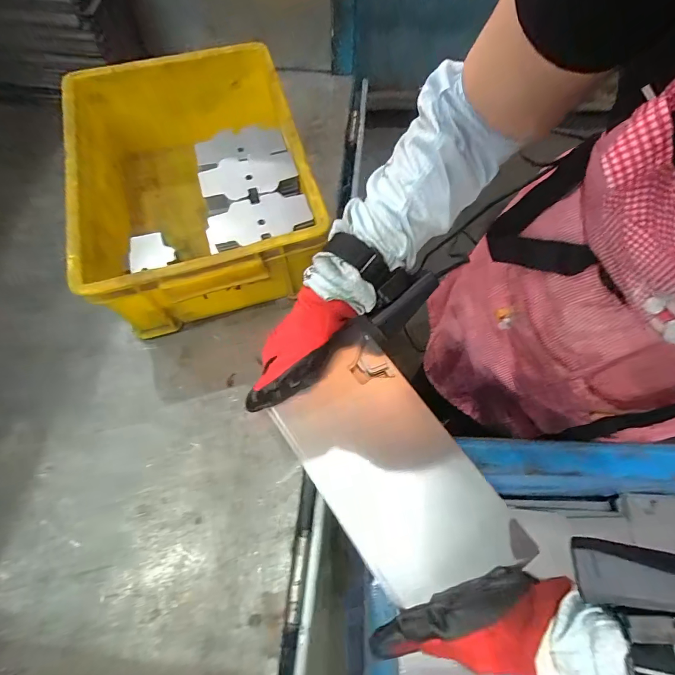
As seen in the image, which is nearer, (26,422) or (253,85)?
(26,422)

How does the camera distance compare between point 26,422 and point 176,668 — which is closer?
point 176,668

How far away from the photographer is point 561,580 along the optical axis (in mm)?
280

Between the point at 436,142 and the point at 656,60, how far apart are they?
0.151 meters

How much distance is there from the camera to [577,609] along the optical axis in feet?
0.814

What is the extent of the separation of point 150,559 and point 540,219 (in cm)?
54.1

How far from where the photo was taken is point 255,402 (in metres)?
0.344

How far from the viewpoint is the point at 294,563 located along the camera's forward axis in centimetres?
37.3

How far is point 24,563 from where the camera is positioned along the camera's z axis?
1.234ft

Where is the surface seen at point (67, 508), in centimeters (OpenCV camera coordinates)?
(-28.5, 18.0, 39.9)

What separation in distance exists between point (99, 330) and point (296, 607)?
0.390m

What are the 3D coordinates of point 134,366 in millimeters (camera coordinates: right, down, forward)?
(-247, 36, 460)

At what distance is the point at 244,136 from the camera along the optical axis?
47.4cm

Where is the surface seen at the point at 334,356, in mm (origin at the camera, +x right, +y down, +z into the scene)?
(-3, 19, 374)

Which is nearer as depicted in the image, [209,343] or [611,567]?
[611,567]

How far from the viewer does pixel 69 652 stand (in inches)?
13.66

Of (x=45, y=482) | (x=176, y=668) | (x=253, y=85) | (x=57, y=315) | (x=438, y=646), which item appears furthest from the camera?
(x=253, y=85)

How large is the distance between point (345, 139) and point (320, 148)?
1.85 inches

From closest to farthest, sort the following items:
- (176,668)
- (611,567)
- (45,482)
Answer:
(611,567), (176,668), (45,482)

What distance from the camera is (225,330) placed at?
0.479 metres

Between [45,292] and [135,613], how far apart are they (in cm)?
39.6

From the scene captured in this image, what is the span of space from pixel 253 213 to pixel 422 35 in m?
1.362

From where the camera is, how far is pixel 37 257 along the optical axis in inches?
19.93
